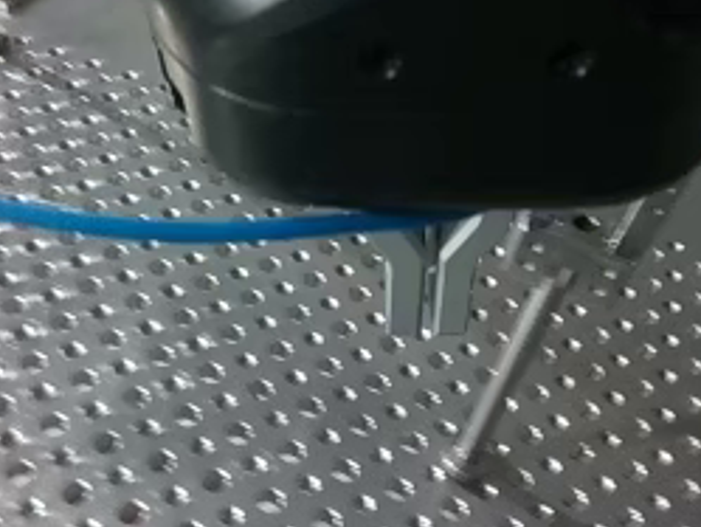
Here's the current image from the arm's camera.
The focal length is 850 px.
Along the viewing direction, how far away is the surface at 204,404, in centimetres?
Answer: The surface at 204,404 is at a depth of 30.8 centimetres.
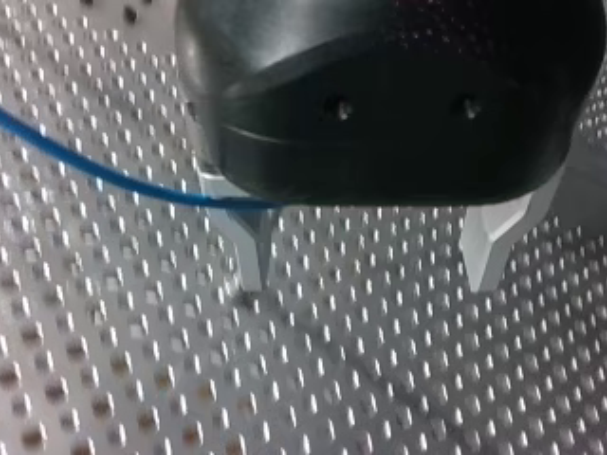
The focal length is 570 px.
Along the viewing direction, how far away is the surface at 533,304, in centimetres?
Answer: The surface at 533,304 is at a depth of 36.5 centimetres.
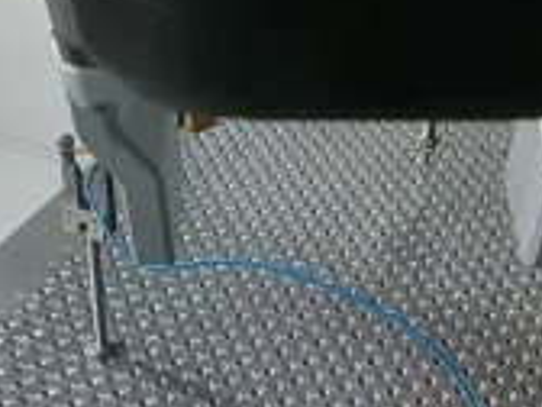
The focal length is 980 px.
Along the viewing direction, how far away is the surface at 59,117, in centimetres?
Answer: The surface at 59,117 is at a depth of 196.9 centimetres.
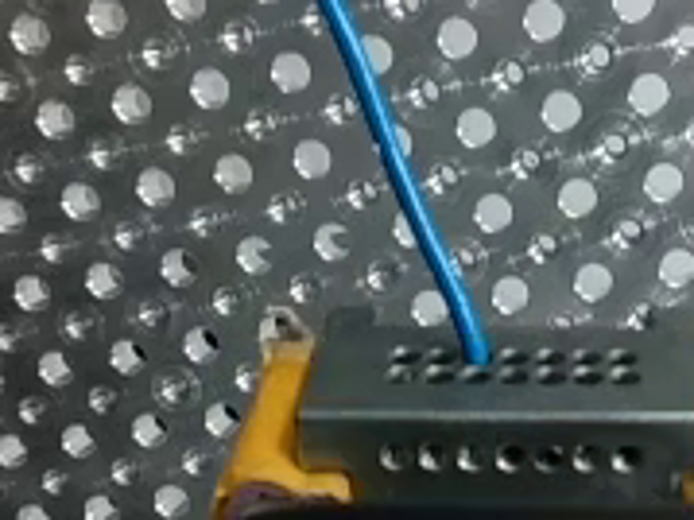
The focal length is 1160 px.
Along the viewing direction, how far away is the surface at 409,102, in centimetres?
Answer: The surface at 409,102 is at a depth of 27.5 centimetres.
